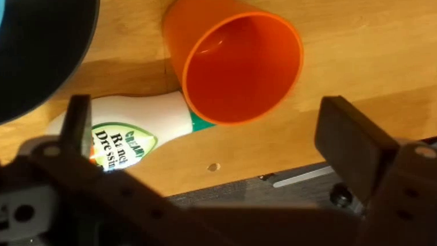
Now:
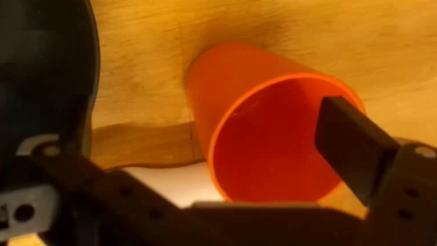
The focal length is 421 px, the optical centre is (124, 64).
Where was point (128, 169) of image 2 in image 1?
[113, 97]
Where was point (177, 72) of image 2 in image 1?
[155, 16]
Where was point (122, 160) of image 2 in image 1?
[108, 91]
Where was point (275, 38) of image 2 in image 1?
out of view
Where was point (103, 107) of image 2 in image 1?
[93, 45]
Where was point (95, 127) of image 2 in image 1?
[85, 62]
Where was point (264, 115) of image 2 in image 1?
[226, 53]
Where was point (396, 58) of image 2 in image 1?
[333, 9]
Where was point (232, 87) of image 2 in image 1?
[203, 23]
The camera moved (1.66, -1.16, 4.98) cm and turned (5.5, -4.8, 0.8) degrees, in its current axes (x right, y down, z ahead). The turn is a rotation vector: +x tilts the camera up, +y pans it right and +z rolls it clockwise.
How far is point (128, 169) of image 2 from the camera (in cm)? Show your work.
Match in image 1: (113, 97)
Lens distortion: small
With the camera's turn undone = (113, 97) rotated by (-5.5, 4.8, -0.8) degrees = (149, 138)
Disparity in y = 138 − 169 = -31 px
Pixels from centre = 138 − 64 = 74 px
Depth = (focal length × move down − pixels from centre × move ahead) / disparity = (421 × (-1.16) − 74 × 4.98) / (-31) = (-488.36 − 368.52) / (-31) = -856.88 / (-31) = 27.6 cm
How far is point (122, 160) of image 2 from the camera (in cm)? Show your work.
Match in image 1: (108, 91)
Lens distortion: small
With the camera's turn undone = (108, 91) rotated by (-5.5, 4.8, -0.8) degrees = (144, 132)
Disparity in y = 132 − 160 = -28 px
Pixels from centre = 132 − 64 = 68 px
Depth = (focal length × move down − pixels from centre × move ahead) / disparity = (421 × (-1.16) − 68 × 4.98) / (-28) = (-488.36 − 338.64) / (-28) = -827 / (-28) = 29.5 cm
